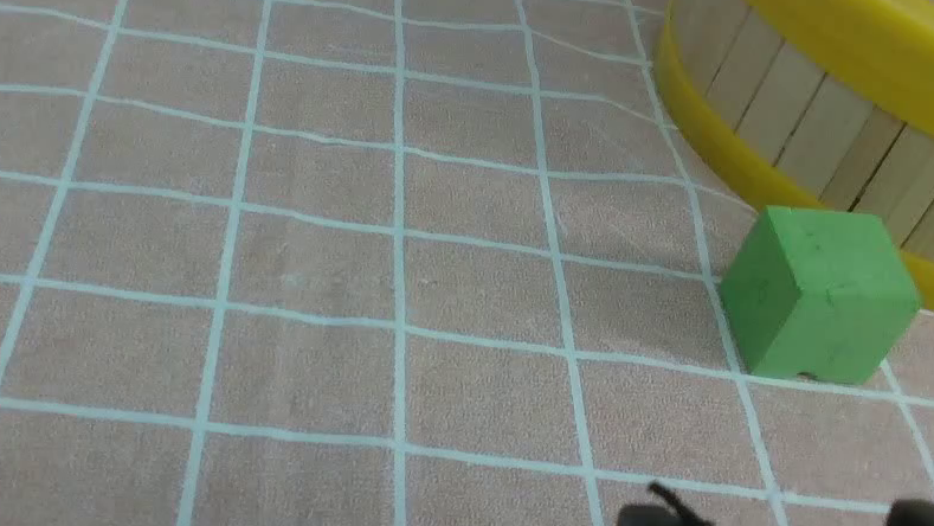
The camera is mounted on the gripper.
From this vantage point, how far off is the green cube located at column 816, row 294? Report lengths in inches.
10.9 inches from the camera.
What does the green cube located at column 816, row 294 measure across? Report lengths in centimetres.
Best guess: 5.4 centimetres.
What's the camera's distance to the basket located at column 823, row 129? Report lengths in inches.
It's 12.7 inches away.
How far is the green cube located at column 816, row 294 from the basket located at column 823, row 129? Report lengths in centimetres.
Around 7.0 centimetres, point to point.
